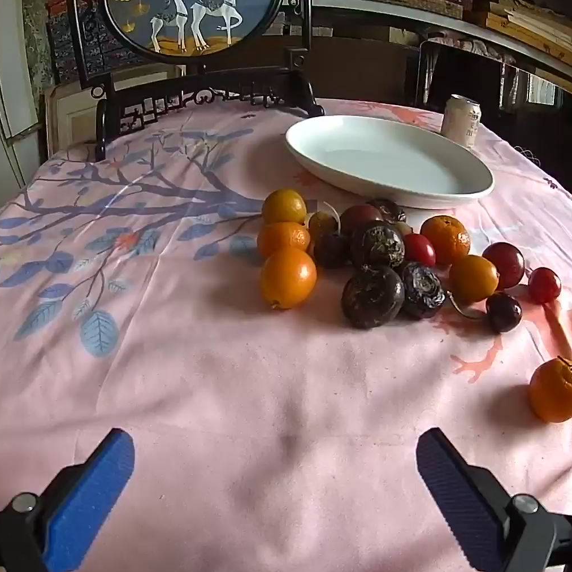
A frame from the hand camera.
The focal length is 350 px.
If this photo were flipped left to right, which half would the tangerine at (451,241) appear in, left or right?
Left.
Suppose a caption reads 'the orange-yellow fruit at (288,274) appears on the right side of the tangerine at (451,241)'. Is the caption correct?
No.
